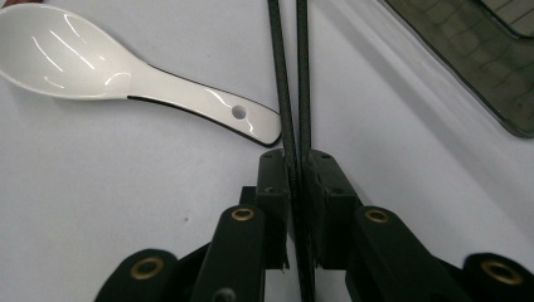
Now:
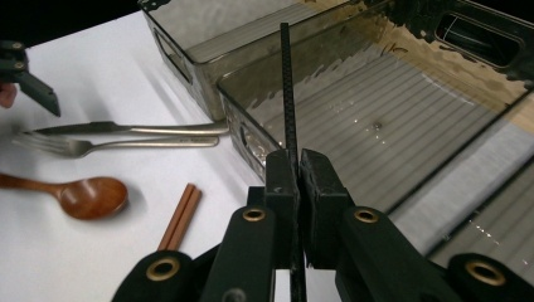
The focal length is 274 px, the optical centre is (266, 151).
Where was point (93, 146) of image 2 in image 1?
out of view
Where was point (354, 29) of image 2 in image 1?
out of view
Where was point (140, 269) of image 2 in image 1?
on the gripper
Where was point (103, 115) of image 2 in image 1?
out of view
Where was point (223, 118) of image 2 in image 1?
out of view
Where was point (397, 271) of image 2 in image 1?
on the gripper
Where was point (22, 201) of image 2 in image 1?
out of view
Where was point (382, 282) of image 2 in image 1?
on the gripper
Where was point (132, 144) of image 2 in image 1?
out of view
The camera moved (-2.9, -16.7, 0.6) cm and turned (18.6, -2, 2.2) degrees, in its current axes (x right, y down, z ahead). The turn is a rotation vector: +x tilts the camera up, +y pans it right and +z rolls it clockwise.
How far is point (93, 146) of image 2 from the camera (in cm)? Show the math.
In image 1: out of view, so can't triangulate
Depth ≈ 27.8 cm
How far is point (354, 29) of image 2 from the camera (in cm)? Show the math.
In image 1: out of view, so can't triangulate
Depth ≈ 27.5 cm
